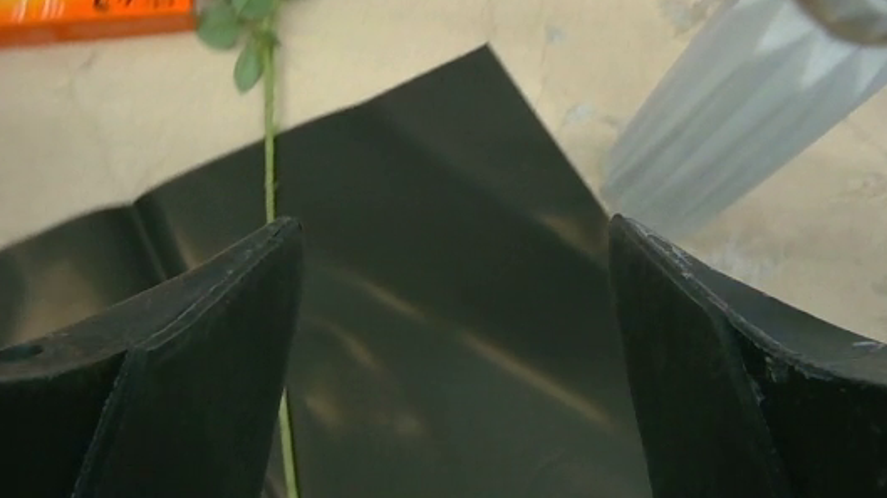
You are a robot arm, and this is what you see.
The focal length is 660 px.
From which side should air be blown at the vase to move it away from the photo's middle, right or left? Left.
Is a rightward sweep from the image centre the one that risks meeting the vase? Yes.
